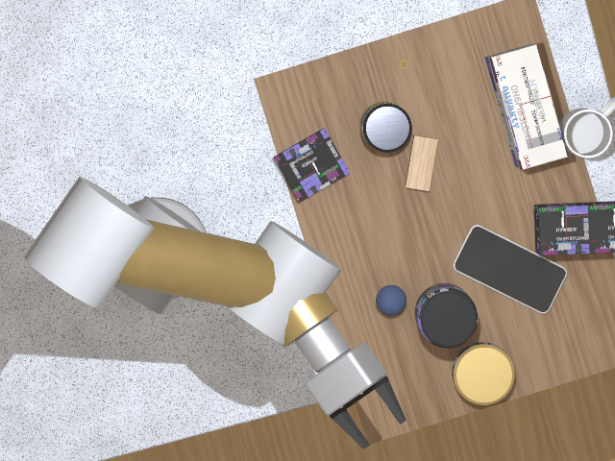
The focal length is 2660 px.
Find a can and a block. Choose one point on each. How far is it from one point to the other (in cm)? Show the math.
Can: at (385, 127), depth ≈ 356.6 cm
Block: at (421, 162), depth ≈ 366.9 cm
Offset in the image plane ≈ 6.9 cm
Depth offset = 366.9 − 356.6 = 10.3 cm
Straight-line distance = √(offset in the image plane² + depth offset²) = √(6.9² + 10.3²) = 12.4 cm
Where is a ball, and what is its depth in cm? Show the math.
Location: (391, 300)
Opposite edges: (391, 285), (391, 315)
Size in pixels = 315 − 285 = 30 px
True size ≈ 4.1 cm
Depth = focal length × true size ÷ size in pixels = 2660 × 4.1 ÷ 30 = 363.5 cm
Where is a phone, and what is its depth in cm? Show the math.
Location: (509, 269)
Opposite edges: (462, 245), (557, 292)
Size in pixels = √((557 − 462)² + (292 − 245)²) = 106 px
True size ≈ 14.9 cm
Depth = focal length × true size ÷ size in pixels = 2660 × 14.9 ÷ 106 = 373.9 cm
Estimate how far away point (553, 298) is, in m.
3.700
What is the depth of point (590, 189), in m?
3.699
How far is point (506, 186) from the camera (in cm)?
369.7
